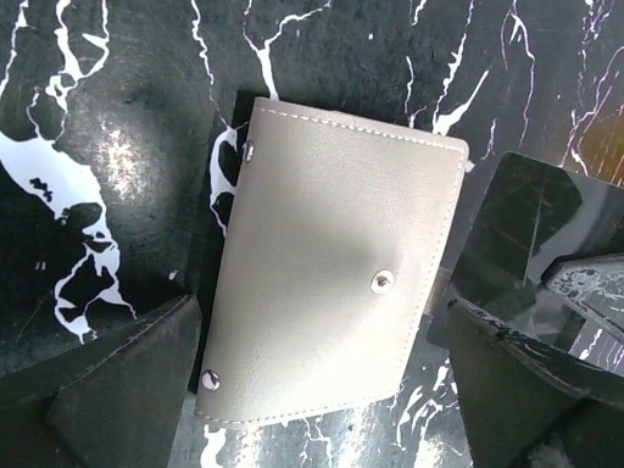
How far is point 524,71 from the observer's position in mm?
204

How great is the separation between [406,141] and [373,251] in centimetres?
3.6

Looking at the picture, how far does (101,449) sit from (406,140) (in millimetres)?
114

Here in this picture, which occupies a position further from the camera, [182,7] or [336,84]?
[336,84]

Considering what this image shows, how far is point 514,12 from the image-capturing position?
189 mm

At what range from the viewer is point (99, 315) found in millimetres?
138

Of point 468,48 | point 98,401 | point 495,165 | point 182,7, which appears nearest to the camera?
point 98,401

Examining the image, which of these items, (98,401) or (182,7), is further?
(182,7)

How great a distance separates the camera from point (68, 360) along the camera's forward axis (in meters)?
0.09

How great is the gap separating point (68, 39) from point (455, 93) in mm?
135

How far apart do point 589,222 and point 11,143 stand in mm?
180

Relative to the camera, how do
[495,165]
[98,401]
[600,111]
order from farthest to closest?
1. [600,111]
2. [495,165]
3. [98,401]

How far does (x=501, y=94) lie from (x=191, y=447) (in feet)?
0.61

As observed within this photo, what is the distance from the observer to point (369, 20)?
0.15 metres

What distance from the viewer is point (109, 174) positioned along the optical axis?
12.7 cm

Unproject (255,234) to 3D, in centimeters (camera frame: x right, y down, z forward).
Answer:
(-1.6, 0.0, 13.7)

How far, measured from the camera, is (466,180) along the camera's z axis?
0.21 m

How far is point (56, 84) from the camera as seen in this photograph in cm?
11.5

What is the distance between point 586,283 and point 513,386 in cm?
9.7

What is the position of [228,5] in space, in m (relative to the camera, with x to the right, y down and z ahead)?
(-0.023, -0.062, 0.130)

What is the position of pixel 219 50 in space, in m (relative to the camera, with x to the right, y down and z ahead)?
(-0.025, -0.051, 0.133)

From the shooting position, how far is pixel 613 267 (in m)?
0.16

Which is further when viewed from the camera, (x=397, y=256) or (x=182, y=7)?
(x=397, y=256)
